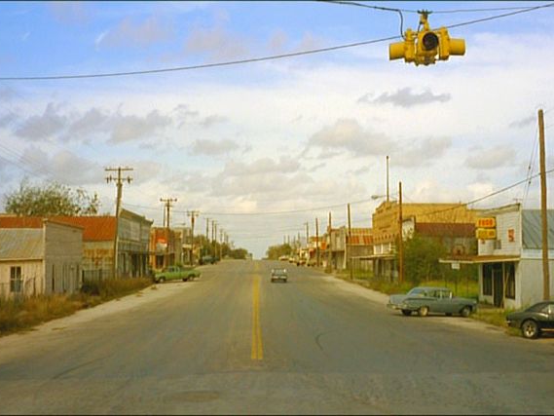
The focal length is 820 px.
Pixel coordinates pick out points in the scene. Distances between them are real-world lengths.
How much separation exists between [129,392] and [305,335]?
13.1 meters

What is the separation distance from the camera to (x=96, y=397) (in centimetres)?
1376

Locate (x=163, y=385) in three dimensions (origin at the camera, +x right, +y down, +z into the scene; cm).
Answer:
(-207, 323, 1504)

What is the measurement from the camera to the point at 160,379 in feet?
52.3

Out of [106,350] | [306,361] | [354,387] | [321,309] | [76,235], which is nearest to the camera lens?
[354,387]

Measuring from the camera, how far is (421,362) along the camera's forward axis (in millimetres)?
18880

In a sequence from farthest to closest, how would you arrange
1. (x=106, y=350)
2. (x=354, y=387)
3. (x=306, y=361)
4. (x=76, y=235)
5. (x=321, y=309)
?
(x=76, y=235)
(x=321, y=309)
(x=106, y=350)
(x=306, y=361)
(x=354, y=387)

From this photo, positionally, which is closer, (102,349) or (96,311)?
(102,349)

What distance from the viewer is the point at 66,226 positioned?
5370 cm

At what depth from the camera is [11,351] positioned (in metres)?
23.8

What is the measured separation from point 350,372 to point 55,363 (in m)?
7.29

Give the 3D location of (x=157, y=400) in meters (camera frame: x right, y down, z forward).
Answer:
(-1.90, 3.07, 13.14)

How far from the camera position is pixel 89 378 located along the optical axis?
646 inches

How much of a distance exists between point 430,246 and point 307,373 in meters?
50.3

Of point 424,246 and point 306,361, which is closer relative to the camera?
point 306,361

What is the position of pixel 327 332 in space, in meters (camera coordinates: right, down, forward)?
(1.73, 4.26, 28.02)

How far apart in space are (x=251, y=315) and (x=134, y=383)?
21910mm

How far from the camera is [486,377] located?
16152 mm

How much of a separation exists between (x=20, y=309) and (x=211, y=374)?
74.6 ft

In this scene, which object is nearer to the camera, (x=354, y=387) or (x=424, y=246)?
(x=354, y=387)

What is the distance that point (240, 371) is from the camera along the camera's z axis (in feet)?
55.6

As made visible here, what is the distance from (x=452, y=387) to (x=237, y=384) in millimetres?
3886

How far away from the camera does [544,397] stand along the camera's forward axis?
1353 cm
